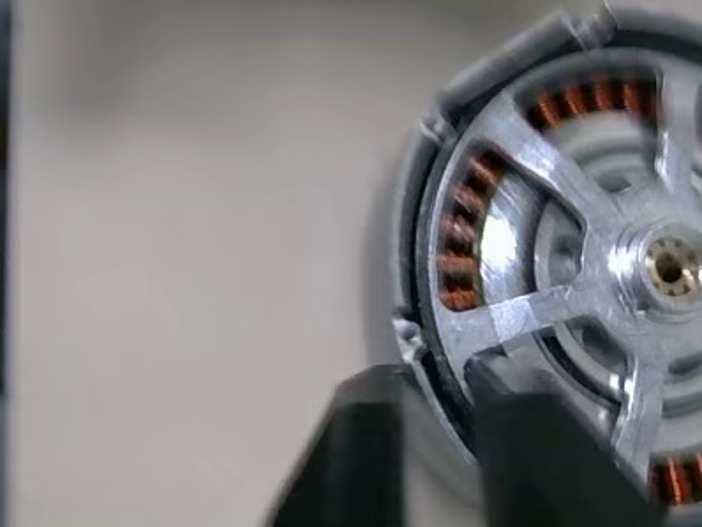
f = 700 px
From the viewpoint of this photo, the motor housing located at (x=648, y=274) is 5.0 in away.
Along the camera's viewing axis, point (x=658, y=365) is 4.9 in out.
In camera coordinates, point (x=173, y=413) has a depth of 5.0 in.
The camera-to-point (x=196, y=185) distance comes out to 5.4 in.
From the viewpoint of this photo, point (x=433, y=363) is 4.6 in away.
